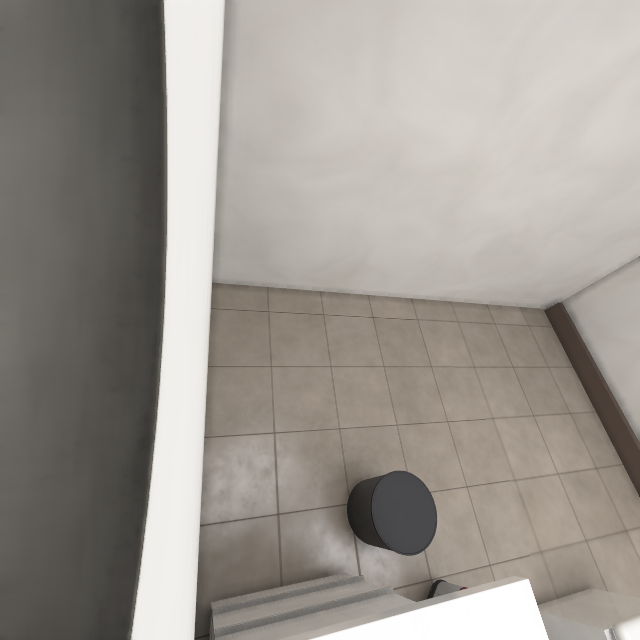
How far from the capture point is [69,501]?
0.21 m

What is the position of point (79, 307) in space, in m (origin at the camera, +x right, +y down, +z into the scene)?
(-0.159, -0.008, 0.215)

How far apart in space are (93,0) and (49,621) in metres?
0.39

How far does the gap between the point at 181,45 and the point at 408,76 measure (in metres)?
1.27

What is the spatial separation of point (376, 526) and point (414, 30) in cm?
160.3

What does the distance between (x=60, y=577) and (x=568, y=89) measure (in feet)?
5.42

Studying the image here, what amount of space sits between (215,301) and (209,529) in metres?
1.05

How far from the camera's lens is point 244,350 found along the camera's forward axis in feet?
5.51

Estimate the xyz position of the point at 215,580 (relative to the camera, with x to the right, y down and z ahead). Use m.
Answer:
(-0.387, 0.965, 1.204)

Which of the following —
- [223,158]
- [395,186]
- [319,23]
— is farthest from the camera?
[395,186]

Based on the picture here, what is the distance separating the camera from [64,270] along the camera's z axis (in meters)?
0.19

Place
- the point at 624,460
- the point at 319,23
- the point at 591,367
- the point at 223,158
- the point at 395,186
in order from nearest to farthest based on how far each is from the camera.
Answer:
the point at 319,23
the point at 223,158
the point at 395,186
the point at 624,460
the point at 591,367

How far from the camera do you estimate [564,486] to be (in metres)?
1.86

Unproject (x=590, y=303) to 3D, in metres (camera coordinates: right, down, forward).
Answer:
(1.958, -0.119, 2.353)

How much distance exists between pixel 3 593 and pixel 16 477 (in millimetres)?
50

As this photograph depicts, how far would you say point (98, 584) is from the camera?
0.28m

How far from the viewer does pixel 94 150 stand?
0.23m

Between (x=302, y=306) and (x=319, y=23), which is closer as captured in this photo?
(x=319, y=23)

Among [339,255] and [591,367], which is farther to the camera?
[591,367]

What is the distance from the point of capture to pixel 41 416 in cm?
17.2

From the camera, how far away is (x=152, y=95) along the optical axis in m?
0.41

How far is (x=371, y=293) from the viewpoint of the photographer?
211.5 centimetres
